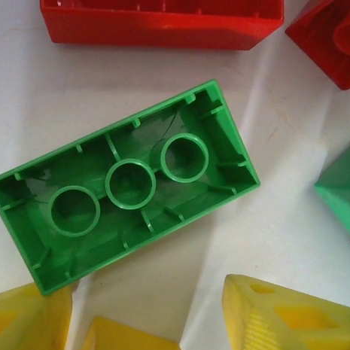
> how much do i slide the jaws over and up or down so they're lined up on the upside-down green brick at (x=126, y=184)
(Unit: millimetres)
Left 6 millimeters, up 31 millimeters
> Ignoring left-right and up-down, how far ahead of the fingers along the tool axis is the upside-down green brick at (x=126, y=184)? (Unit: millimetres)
12 millimeters
